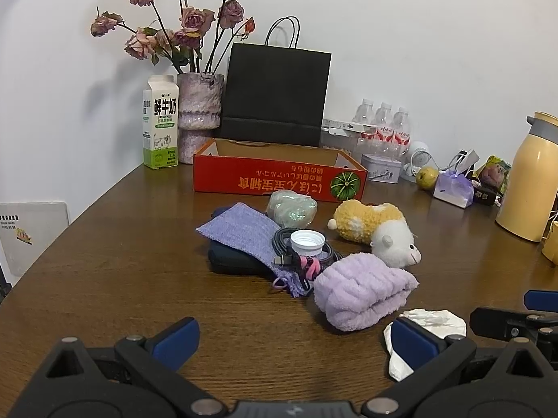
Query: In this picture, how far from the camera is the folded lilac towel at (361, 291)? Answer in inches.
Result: approx. 9.5 inches
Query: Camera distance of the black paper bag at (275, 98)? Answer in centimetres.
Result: approx. 69.0 centimetres
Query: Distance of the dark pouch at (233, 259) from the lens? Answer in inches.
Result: approx. 12.0 inches
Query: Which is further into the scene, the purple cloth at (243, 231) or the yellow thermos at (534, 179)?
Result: the yellow thermos
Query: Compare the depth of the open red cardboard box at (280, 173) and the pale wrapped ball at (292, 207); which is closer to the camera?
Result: the pale wrapped ball
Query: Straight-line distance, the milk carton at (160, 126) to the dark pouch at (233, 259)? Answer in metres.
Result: approx. 0.513 metres
